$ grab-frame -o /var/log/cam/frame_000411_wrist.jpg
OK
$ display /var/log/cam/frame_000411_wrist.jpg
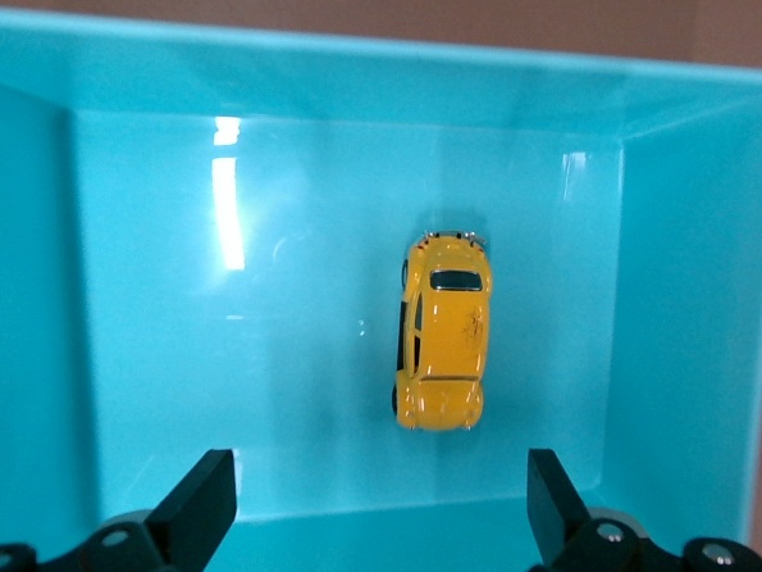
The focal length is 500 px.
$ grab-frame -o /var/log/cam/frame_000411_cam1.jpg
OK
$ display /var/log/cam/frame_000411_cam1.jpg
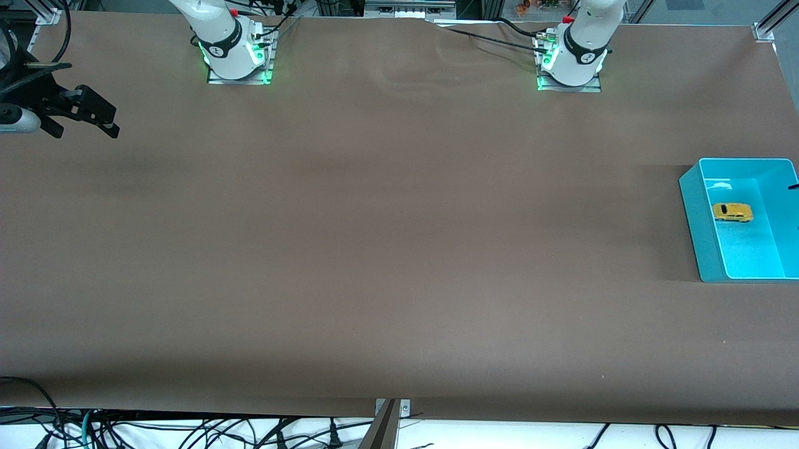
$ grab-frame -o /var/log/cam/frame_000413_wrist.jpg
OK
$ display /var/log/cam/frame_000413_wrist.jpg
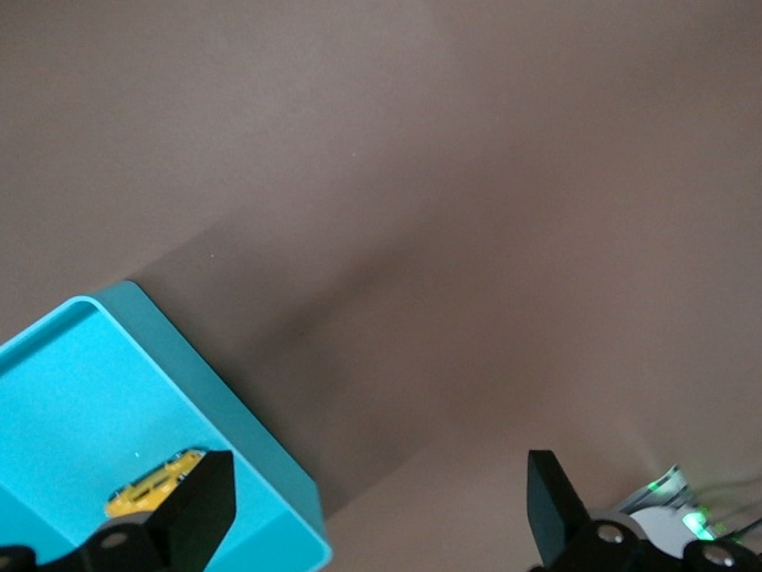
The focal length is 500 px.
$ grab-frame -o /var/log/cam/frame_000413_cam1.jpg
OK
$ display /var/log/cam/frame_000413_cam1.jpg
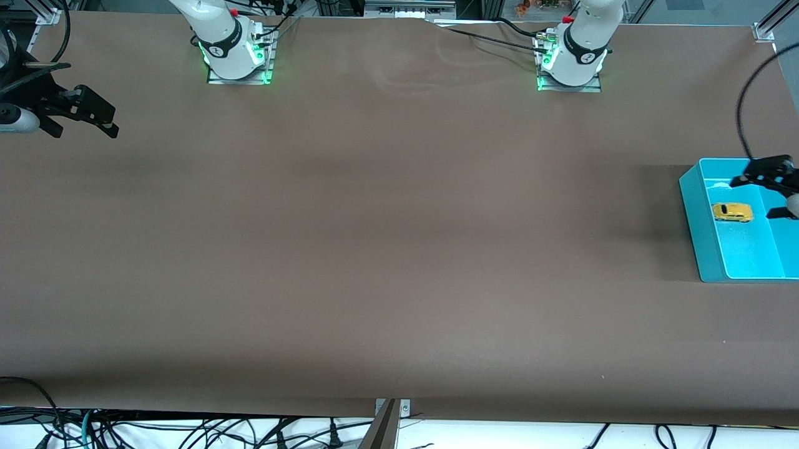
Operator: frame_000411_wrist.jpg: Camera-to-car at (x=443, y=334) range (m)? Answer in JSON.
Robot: {"estimate_m": 0.239}
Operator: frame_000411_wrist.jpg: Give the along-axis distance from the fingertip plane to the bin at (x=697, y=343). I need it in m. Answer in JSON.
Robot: {"estimate_m": 0.077}
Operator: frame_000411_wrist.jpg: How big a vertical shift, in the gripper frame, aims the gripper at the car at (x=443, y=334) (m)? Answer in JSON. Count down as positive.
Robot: {"down_m": -0.025}
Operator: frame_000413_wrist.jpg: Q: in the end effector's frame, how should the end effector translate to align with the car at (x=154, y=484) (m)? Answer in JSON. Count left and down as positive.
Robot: {"left_m": 0.244, "down_m": 0.173}
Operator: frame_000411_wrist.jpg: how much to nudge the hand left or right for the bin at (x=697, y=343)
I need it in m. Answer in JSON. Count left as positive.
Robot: {"left_m": -0.148}
